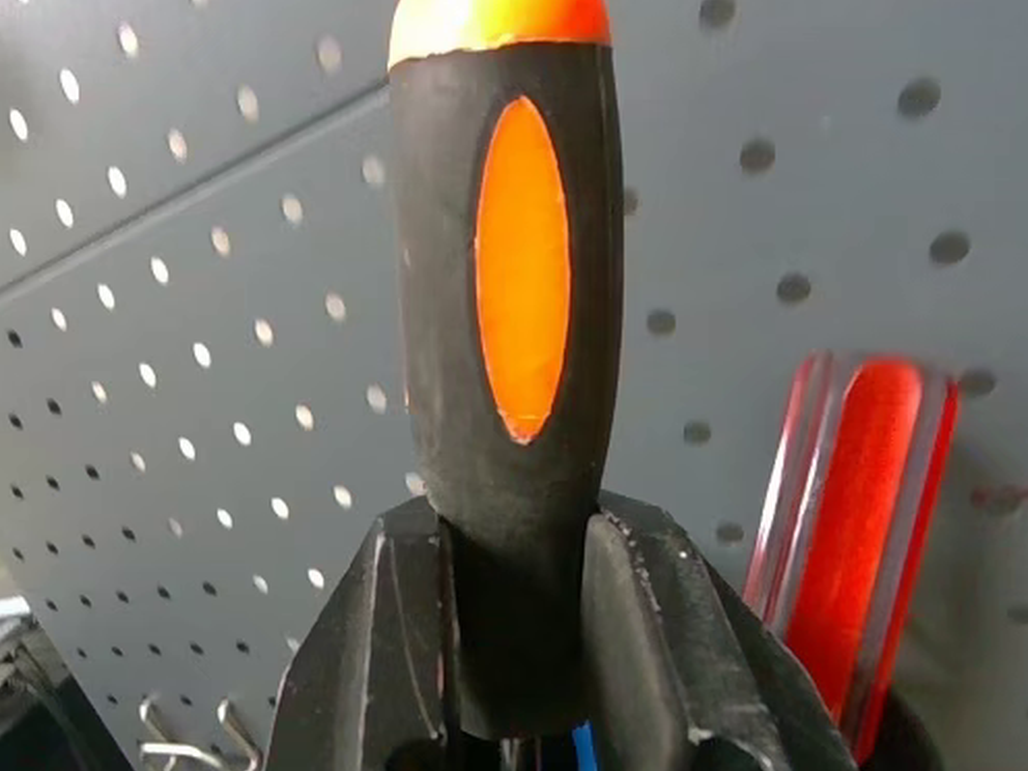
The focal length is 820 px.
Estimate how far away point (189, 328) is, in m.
0.237
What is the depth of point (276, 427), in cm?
24.0
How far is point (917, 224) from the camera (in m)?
0.142
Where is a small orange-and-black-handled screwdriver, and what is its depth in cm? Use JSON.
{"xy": [500, 73], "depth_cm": 7.2}
